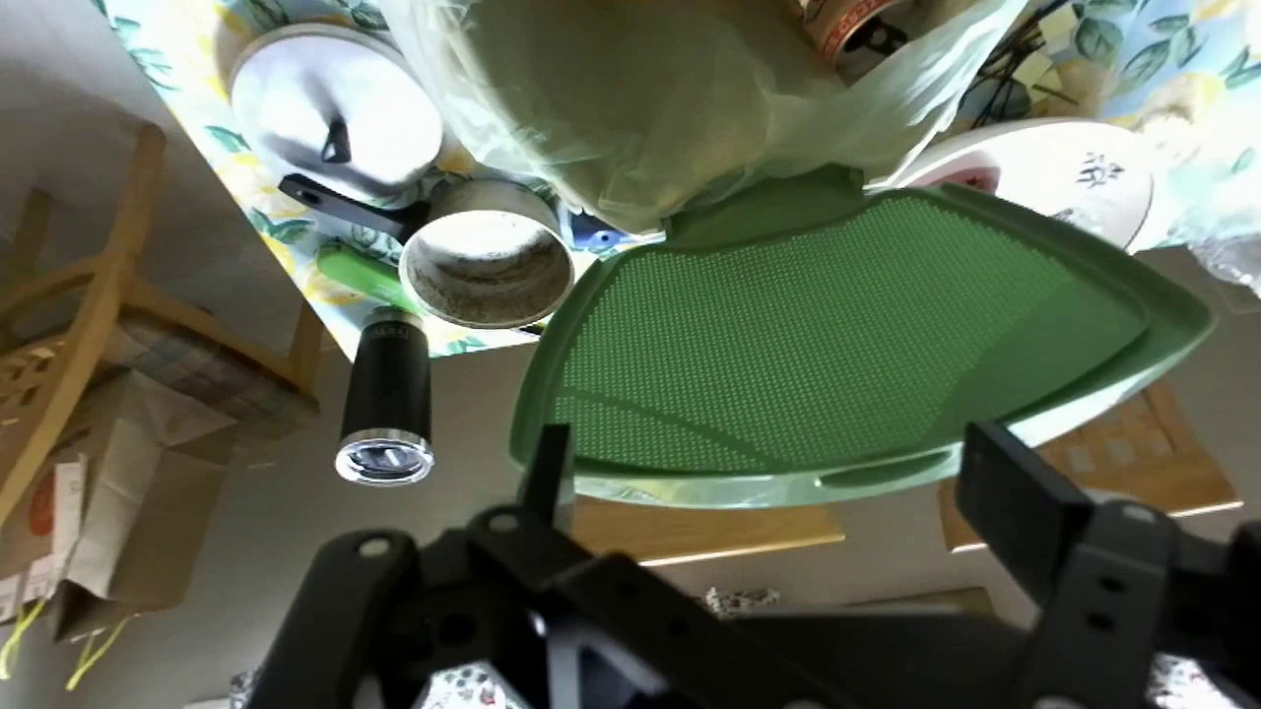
Planning a pinch grasp on the dark tumbler @ (388, 385): how wide is it, in mm? Use a full sentence. -> The width across the dark tumbler @ (388, 385) works out to 82 mm.
How long is the dark tumbler @ (388, 385) physically, in mm? Use a full sentence. -> End to end, the dark tumbler @ (388, 385) spans about 177 mm.
What depth would a depth sensor at the camera report for the metal pot @ (484, 305), in mm? Use a full sentence. -> The camera is separated from the metal pot @ (484, 305) by 774 mm.
What's the 3D distance the metal pot @ (484, 305) to the round lid @ (384, 118), in mm? Use a full sentence. -> distance from the metal pot @ (484, 305) to the round lid @ (384, 118) is roughly 240 mm
